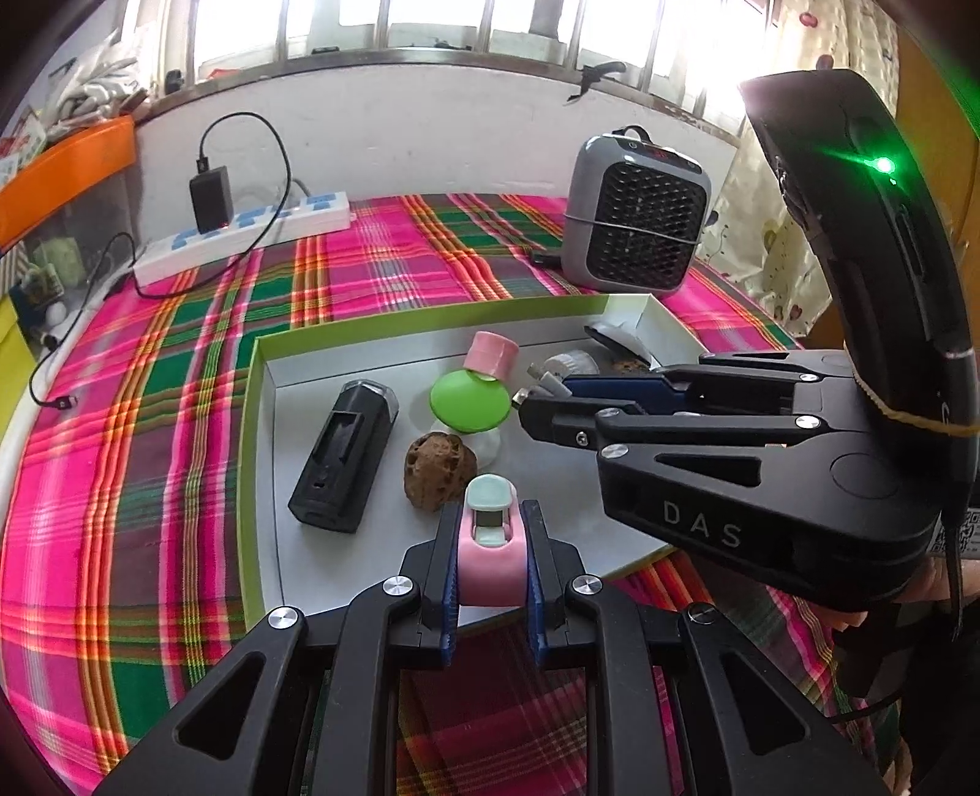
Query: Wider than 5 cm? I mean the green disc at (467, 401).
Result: no
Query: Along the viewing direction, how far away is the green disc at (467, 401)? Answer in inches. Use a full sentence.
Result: The green disc at (467, 401) sits 5.9 in from the camera.
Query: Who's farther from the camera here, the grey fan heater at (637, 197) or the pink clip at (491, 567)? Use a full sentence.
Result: Measured from the camera, the farther of the grey fan heater at (637, 197) and the pink clip at (491, 567) is the grey fan heater.
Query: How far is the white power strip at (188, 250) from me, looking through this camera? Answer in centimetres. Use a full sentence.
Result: From the lens, the white power strip at (188, 250) is about 26.1 cm away.
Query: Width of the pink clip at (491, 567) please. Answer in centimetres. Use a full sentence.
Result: A grasp on the pink clip at (491, 567) requires a jaw opening of about 1.8 cm.
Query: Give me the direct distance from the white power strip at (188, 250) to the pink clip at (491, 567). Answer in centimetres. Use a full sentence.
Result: Measured in 3D, the distance from the white power strip at (188, 250) to the pink clip at (491, 567) is 40.3 cm.
